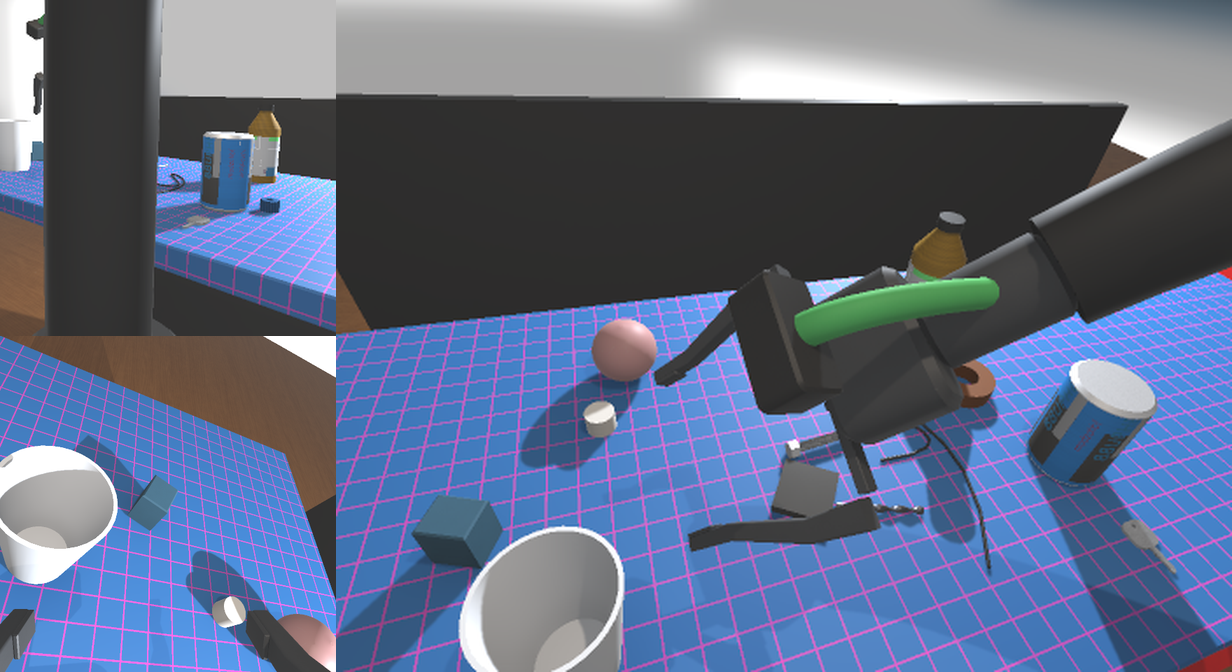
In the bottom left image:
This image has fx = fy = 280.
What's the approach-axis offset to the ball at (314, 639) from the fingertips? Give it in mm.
Close to 124 mm.
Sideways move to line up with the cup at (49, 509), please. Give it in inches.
Close to 3.2 in left.
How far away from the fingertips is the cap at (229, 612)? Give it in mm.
Something like 201 mm.
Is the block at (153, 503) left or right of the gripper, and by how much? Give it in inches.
0.6 in right to line up with the block at (153, 503).
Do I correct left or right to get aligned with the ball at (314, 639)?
My answer: right.
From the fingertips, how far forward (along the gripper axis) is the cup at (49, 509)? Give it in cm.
Approx. 14.0 cm.
